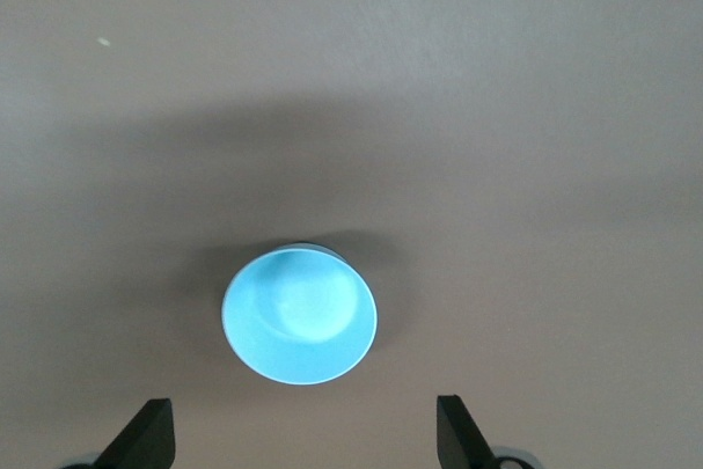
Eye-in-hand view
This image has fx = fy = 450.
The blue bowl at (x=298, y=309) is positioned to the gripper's left.
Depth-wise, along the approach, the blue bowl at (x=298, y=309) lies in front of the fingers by 22.8cm.
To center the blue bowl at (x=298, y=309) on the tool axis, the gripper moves 2.0cm left and 2.6cm down.
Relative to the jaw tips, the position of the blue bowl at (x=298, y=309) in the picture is higher.
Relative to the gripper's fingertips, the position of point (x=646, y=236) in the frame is higher.
